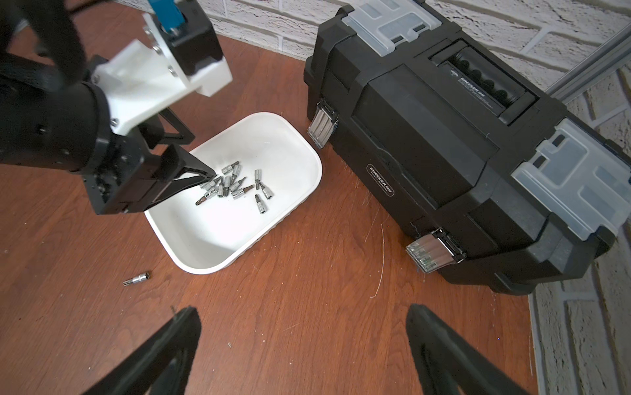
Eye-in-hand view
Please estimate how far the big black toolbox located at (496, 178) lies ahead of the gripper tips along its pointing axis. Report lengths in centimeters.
Approximately 14.8 centimeters.
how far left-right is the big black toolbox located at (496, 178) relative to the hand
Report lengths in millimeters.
194 millimeters right, approximately.
